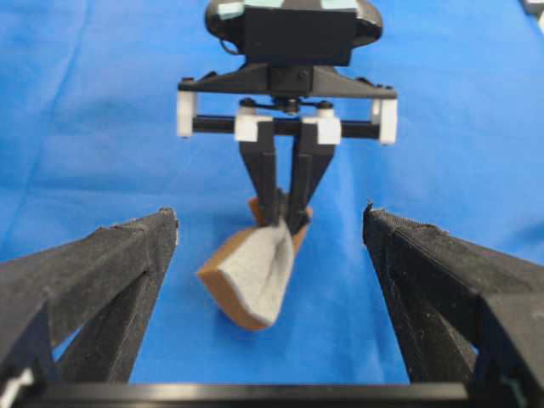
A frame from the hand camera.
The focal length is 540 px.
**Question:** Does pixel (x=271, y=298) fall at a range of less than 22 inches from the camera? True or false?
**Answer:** true

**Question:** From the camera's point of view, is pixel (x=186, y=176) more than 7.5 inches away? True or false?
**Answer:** true

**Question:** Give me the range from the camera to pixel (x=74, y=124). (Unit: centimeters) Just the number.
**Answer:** 48

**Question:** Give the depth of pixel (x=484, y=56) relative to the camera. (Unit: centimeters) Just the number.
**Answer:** 57

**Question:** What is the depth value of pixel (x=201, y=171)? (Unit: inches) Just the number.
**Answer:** 18

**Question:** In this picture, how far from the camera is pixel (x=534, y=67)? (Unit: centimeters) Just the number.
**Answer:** 56

